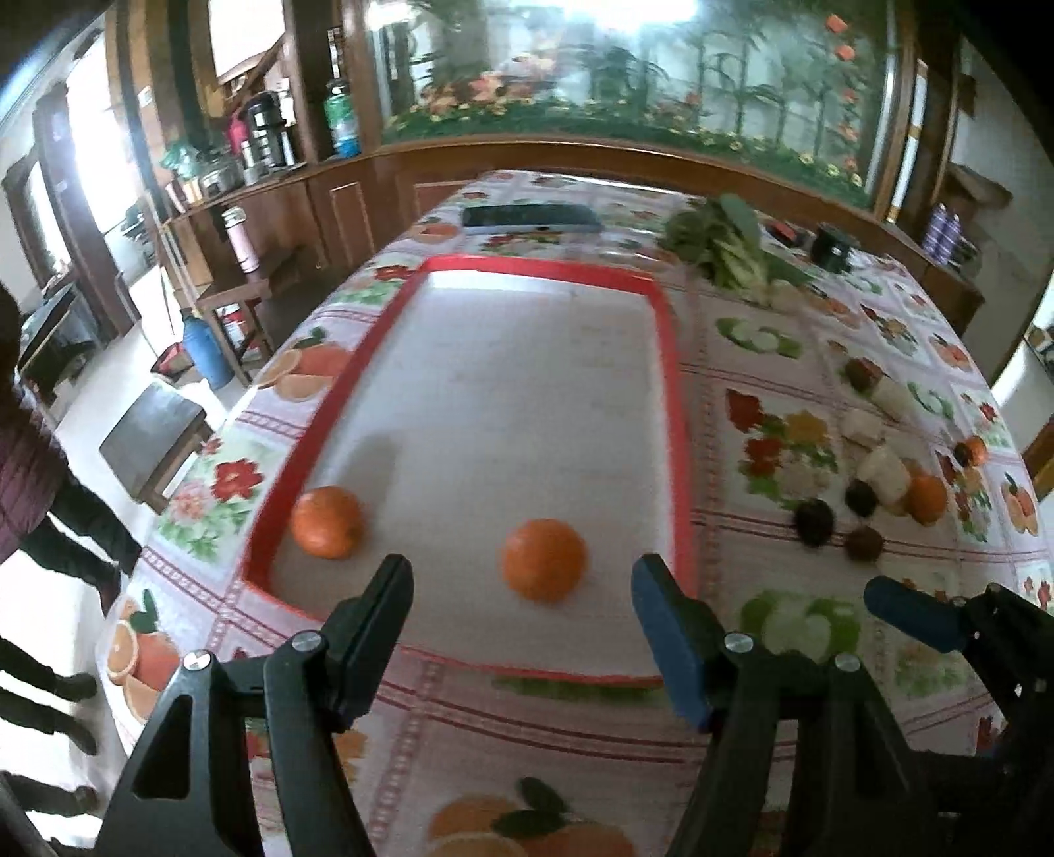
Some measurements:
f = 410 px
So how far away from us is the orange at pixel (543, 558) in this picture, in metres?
~0.158 metres
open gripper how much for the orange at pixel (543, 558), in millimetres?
~35 millimetres
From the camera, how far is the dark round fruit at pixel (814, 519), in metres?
~0.177 metres
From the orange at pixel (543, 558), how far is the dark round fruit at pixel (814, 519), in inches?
~6.0 inches
